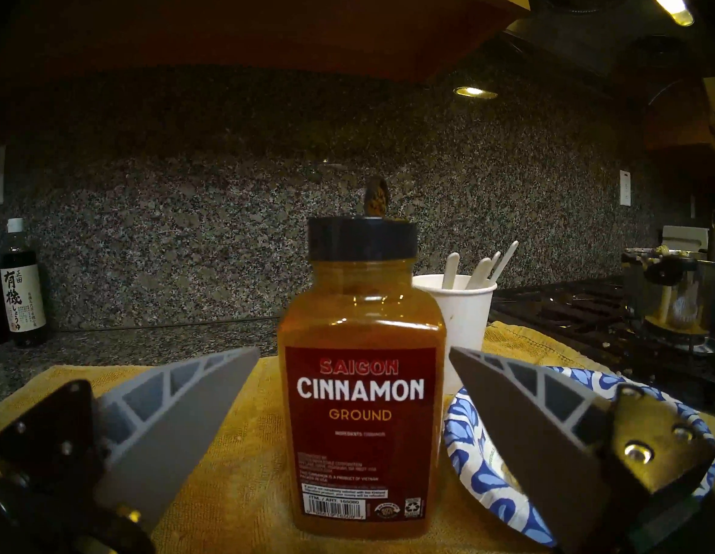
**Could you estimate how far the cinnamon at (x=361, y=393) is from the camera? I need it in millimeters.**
122

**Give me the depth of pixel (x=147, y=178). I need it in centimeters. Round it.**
44

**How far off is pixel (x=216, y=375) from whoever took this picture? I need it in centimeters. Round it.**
9

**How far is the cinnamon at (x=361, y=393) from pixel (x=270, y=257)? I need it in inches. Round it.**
17

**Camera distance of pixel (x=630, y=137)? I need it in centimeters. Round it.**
80

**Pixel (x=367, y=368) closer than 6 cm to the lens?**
nope

